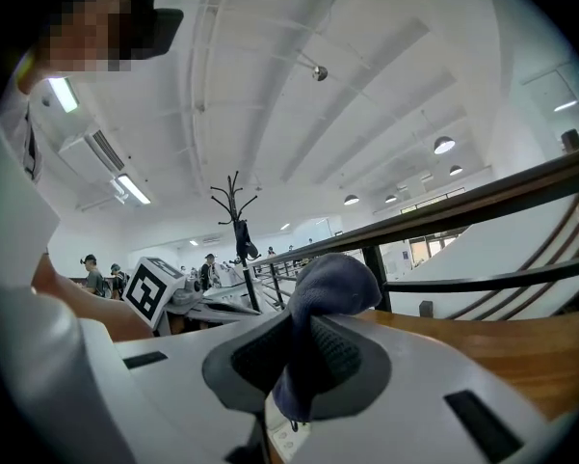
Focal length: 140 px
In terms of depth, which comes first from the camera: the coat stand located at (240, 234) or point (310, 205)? The coat stand located at (240, 234) is in front.
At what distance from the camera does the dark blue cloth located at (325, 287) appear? It's 0.10 m away.
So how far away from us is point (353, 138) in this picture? Point (353, 138) sits about 4.10 m away.
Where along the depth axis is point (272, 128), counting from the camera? It's 3.37 m away.
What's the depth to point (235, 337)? Roughly 0.07 m from the viewpoint.
